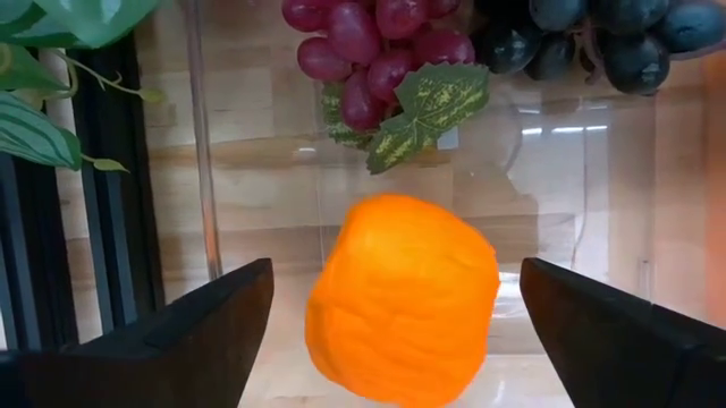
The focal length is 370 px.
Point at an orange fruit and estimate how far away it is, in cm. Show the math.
Pixel: (404, 300)
Edge pixels: (319, 276), (489, 327)
Size in pixels = √((489 - 319)² + (327 - 276)²) = 177 px
Physical size ≈ 5.4 cm
Depth = focal length · physical size / size in pixels = 370 · 5.4 / 177 = 11.3 cm
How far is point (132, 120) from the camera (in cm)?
17.9
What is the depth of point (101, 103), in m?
0.164
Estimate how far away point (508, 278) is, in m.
0.168
